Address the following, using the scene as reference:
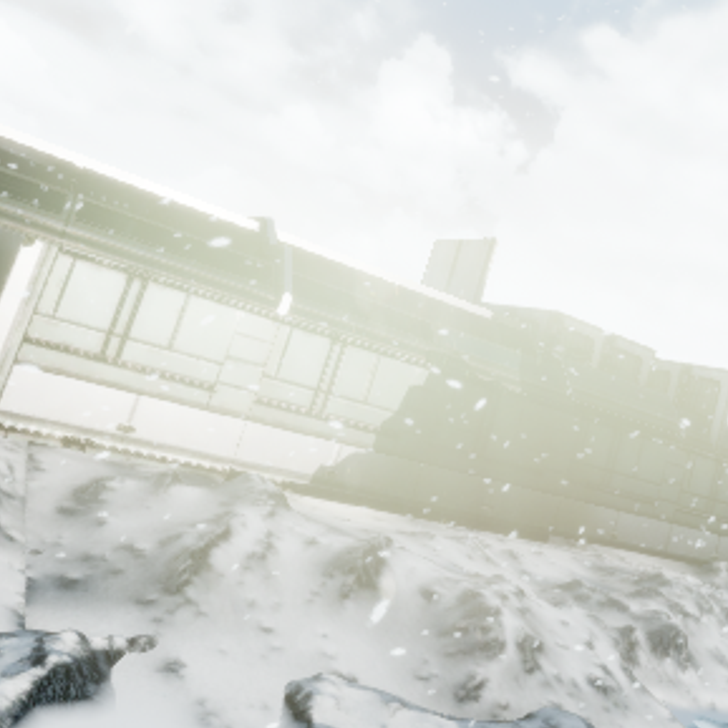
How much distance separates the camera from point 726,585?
1914 centimetres

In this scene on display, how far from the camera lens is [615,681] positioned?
10.9m

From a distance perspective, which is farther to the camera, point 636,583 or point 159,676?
point 636,583

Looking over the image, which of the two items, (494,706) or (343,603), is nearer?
(494,706)

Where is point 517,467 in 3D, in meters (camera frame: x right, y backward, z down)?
(3.31, -16.94, 2.12)

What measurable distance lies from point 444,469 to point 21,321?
7.89m

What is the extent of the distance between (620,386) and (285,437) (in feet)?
26.0

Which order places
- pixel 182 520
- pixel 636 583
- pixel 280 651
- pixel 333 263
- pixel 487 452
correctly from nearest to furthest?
pixel 280 651
pixel 182 520
pixel 636 583
pixel 487 452
pixel 333 263

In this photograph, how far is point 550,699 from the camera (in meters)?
10.0

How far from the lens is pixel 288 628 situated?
32.3 feet

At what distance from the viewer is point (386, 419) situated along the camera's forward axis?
51.1ft

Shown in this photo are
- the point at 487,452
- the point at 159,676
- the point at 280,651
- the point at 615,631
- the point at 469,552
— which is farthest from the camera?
the point at 487,452

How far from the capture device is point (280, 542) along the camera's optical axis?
11303 millimetres

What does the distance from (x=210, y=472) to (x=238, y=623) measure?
197 inches

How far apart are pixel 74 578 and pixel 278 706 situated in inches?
109

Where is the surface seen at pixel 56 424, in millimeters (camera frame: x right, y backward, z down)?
(-4492, -13314, 819)

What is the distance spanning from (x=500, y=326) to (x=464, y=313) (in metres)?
1.09

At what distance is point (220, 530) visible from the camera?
35.3ft

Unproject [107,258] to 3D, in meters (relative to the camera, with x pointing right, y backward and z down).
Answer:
(-3.95, -13.53, -1.75)

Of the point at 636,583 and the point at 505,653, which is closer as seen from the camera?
the point at 505,653

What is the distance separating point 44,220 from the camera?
13.3 m

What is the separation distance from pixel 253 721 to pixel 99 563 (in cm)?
288

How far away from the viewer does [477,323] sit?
19119mm
